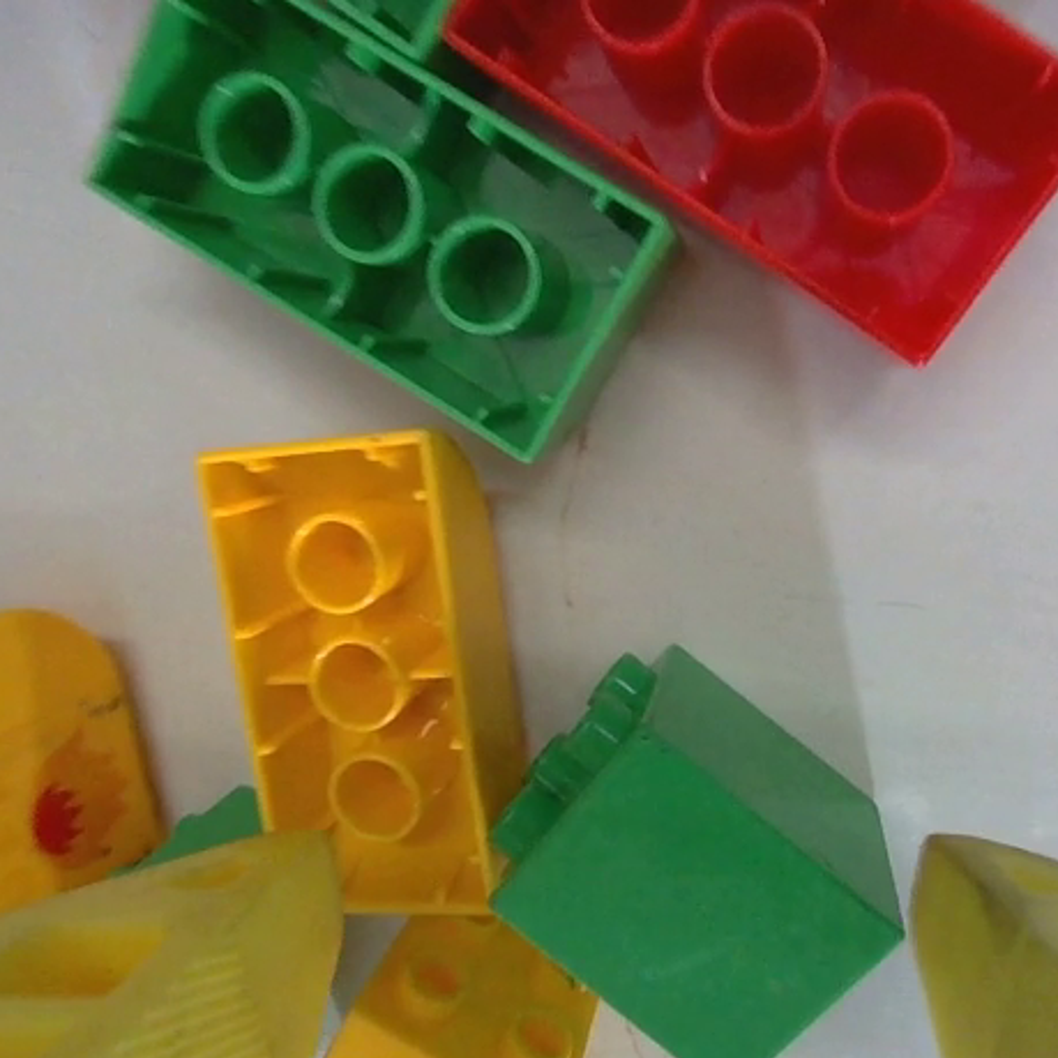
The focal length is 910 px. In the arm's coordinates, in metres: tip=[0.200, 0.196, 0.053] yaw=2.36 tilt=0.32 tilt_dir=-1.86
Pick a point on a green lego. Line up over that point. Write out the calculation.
Green lego: pixel (701, 874)
Going straight down, the gripper lands at: (643, 833)
Offset right in the image ≈ 0.006 m
Offset up in the image ≈ -0.005 m
Image right, in the arm's axes = (cos(yaw), sin(yaw)) = (cos(2.36), sin(2.36)) = (-0.710, 0.704)
Image up, in the arm's axes = (-sin(yaw), cos(yaw)) = (-0.704, -0.710)
Move = offset right · image right + offset up · image up = 0.006 · (-0.710, 0.704) + (-0.005) · (-0.704, -0.710) = (-0.001, 0.008) m
Target = tip + move = (0.200, 0.196) + (-0.001, 0.008) = (0.199, 0.204) m
Length of the move = √((-0.001)² + 0.008²) = 0.008 m
Lined up to begin with (within 0.02 m)? 0.008 < 0.02, so yes
